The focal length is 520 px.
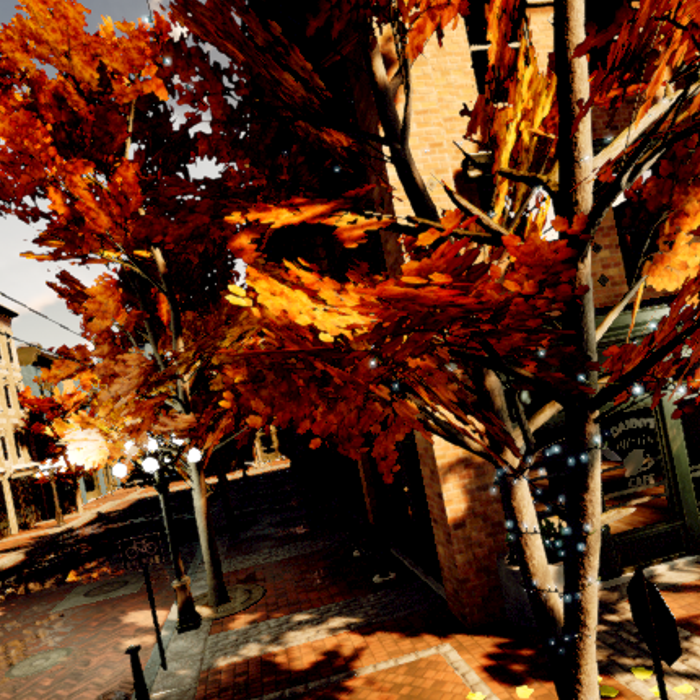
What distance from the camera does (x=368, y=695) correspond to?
5.53 metres

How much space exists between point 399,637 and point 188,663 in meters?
3.18

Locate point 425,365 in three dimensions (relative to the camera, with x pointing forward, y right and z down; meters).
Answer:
(2.75, 0.40, 0.10)

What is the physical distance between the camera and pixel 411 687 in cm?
554

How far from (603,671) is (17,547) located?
25192 mm

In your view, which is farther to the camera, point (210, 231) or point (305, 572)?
point (305, 572)

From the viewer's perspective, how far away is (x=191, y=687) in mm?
6433

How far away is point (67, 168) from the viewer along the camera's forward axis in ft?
25.1

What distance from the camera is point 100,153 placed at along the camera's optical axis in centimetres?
883

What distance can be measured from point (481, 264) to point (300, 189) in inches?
149

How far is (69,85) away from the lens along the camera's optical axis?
954 cm

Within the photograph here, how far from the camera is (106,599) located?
1182 centimetres

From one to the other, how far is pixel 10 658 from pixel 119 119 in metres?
9.79

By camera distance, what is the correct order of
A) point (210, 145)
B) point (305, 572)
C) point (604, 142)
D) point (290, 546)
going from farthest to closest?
point (290, 546) → point (305, 572) → point (604, 142) → point (210, 145)

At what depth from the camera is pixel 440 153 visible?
7.55m

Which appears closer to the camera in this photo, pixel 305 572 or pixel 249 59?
pixel 249 59

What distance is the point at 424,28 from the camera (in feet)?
11.7

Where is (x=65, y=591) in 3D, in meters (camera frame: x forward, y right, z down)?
(13.32, -7.69, 6.58)

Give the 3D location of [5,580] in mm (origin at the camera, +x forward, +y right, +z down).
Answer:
(16287, -11388, 7657)

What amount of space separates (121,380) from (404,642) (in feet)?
18.2

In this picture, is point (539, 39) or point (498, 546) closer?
point (498, 546)

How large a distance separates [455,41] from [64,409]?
33256 millimetres

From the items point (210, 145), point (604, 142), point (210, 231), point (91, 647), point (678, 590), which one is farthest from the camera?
point (91, 647)
